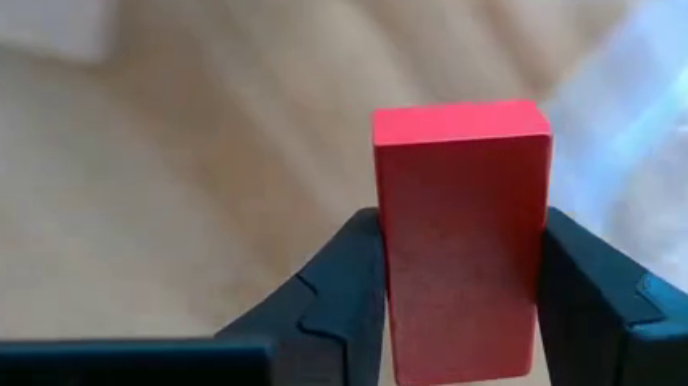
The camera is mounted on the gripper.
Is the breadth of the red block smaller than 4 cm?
Yes.
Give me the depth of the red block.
8.5 cm.
